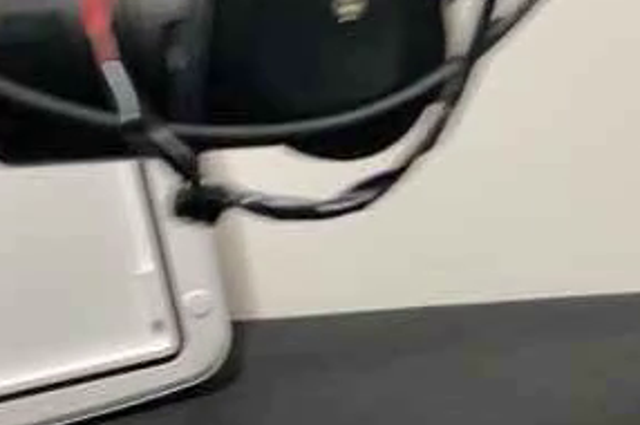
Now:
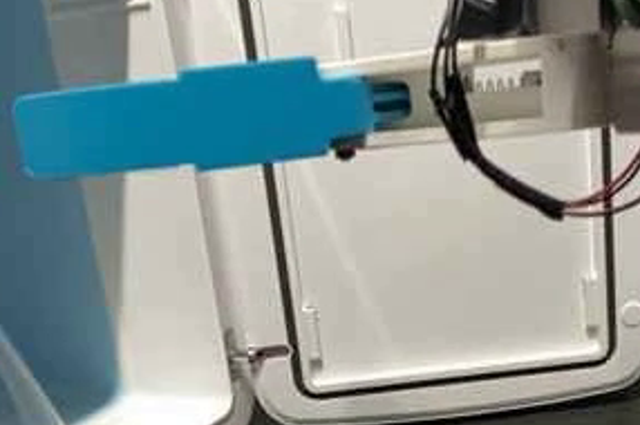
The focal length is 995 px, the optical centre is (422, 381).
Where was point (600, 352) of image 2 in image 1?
[170, 347]
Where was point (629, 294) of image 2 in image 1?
[191, 282]
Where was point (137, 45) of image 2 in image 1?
out of view
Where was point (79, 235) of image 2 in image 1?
out of view
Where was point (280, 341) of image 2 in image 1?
out of view
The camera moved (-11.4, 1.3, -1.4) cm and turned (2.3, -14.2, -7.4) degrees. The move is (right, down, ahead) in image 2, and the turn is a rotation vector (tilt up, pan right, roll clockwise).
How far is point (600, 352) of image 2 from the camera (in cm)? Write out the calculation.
Match in image 1: (170, 347)
Lens distortion: small
Without the rotation = (170, 347) rotated by (-2.3, 14.2, 7.4) degrees = (425, 372)
Parallax in x = 425 - 600 = -175 px
Pixels from centre = 425 - 422 = 3 px
Depth = (focal length * move right - pixels from centre * move ahead) / parallax = (995 * (-11.4) - 3 * (-1.4)) / (-175) = (-11343 - (-4.2)) / (-175) = -11338.8 / (-175) = 64.8 cm
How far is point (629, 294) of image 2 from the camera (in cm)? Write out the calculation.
Match in image 1: (191, 282)
Lens distortion: small
Without the rotation = (191, 282) rotated by (-2.3, 14.2, 7.4) degrees = (453, 312)
Parallax in x = 453 - 629 = -176 px
Pixels from centre = 453 - 422 = 31 px
Depth = (focal length * move right - pixels from centre * move ahead) / parallax = (995 * (-11.4) - 31 * (-1.4)) / (-176) = (-11343 - (-43.4)) / (-176) = -11299.6 / (-176) = 64.2 cm
